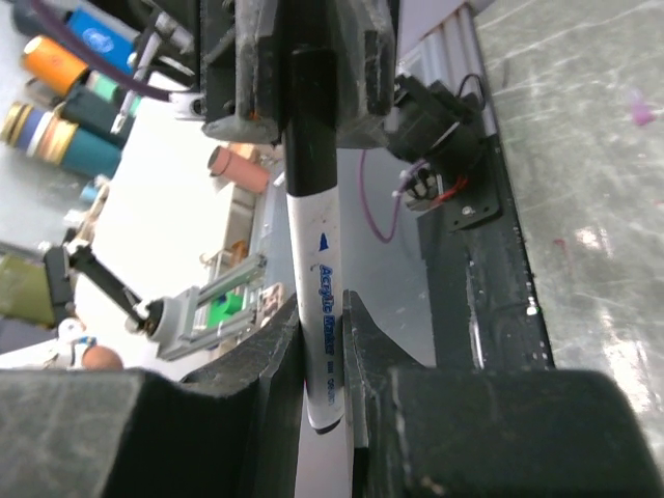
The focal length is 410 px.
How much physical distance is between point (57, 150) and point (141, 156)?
1.415 feet

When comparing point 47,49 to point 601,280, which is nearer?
point 601,280

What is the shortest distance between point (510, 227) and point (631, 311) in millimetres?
143

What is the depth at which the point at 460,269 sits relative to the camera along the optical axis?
18.39 inches

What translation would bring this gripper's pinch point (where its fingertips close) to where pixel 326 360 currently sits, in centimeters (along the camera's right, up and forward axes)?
(0.1, -1.5, -2.9)

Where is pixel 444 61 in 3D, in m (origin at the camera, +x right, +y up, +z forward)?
(0.162, 0.288, 0.628)

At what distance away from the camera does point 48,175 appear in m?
2.377

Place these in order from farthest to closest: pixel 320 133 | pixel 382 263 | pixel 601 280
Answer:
pixel 382 263
pixel 601 280
pixel 320 133

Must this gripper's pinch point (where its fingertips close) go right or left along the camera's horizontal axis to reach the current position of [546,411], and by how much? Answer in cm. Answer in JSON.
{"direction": "right", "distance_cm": 2.2}

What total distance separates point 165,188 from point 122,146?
0.351 meters

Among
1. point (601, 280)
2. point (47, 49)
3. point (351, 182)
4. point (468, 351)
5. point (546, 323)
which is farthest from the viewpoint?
point (47, 49)

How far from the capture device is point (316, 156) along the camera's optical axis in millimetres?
89

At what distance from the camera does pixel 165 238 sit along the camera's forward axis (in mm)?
2455

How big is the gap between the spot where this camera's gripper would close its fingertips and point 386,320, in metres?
0.391

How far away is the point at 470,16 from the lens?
2.046 feet

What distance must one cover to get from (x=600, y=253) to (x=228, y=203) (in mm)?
2386

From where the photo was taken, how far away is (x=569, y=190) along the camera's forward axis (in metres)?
0.407

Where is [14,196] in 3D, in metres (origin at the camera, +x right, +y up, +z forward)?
(-1.823, 0.282, 2.251)

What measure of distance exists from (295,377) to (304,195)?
44 mm

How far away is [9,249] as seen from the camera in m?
2.202

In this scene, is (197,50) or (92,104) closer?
(197,50)

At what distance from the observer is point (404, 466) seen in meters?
0.030

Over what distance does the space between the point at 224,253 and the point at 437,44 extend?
1.903m

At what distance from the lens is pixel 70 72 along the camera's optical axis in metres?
2.305

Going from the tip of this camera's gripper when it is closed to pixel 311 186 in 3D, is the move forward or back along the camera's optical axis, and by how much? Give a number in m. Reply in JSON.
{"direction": "back", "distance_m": 0.056}

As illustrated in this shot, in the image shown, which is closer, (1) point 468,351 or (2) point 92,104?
(1) point 468,351

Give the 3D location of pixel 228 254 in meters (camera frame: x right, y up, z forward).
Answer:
(-0.643, -0.045, 2.354)
